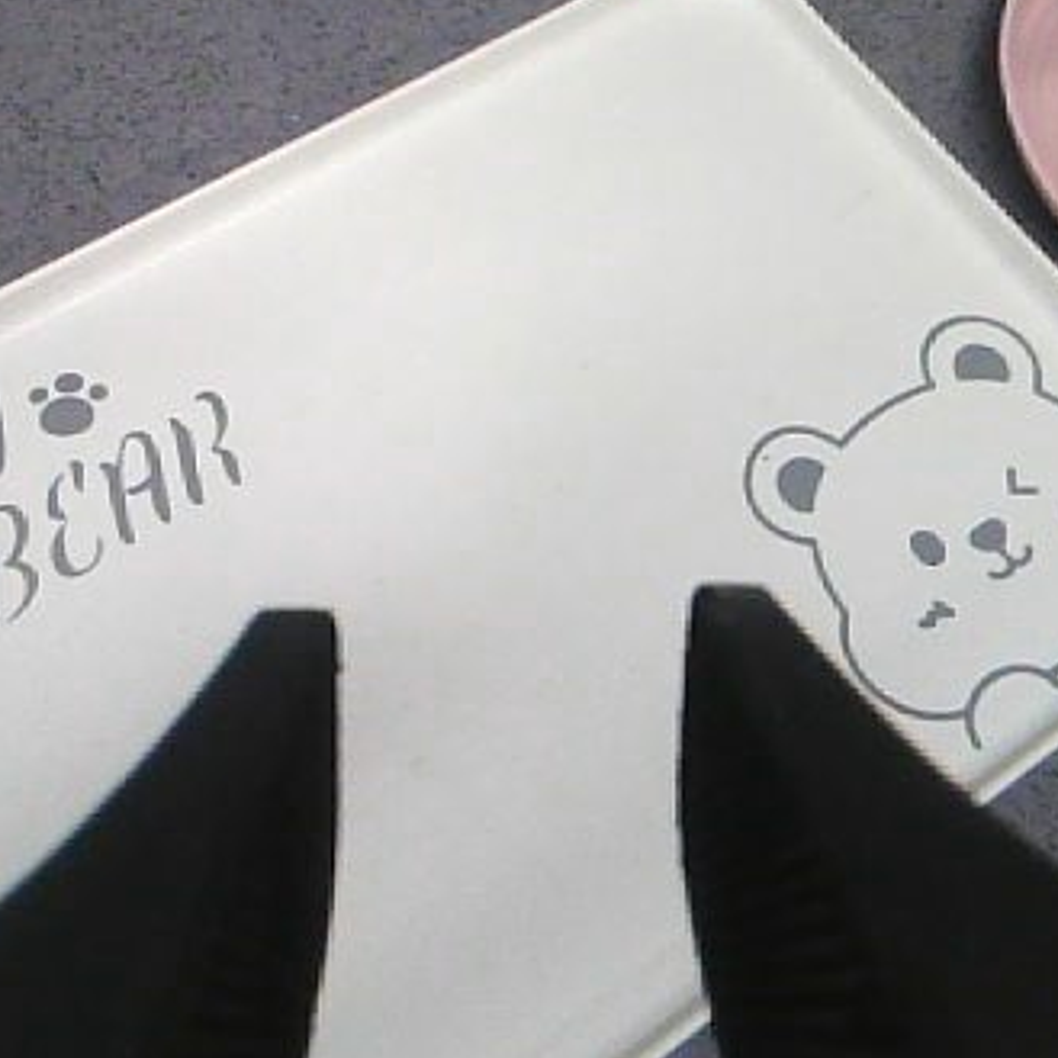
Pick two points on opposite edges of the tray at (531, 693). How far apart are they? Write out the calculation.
Actual span ≈ 26.2 cm
Edge pixels: (263, 161), (697, 1023)
Span in the image = √((697 − 263)² + (1023 − 161)²) = 965 px
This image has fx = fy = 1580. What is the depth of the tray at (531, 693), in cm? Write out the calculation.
Distance = focal length × actual span / span in the image = 1580 × 26.2 / 965 = 42.9 cm
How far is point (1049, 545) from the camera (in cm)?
43.9
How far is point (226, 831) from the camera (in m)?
0.083
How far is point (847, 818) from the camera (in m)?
0.085
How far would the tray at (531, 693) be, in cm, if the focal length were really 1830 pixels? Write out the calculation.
Distance = focal length × actual span / span in the image = 1830 × 26.2 / 965 = 49.7 cm
